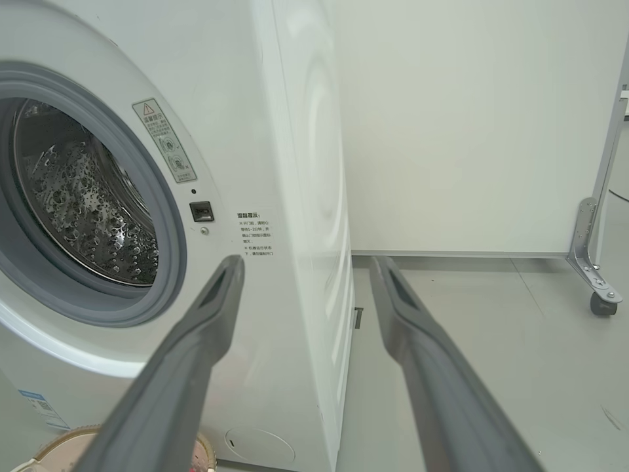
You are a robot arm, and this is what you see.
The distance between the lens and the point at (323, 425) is 38.0 cm.
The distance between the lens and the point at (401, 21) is 66.1 cm.
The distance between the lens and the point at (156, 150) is 27.3 cm.
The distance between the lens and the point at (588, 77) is 65.3 cm.
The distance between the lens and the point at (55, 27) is 23.7 cm.
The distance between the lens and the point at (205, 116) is 23.9 cm.
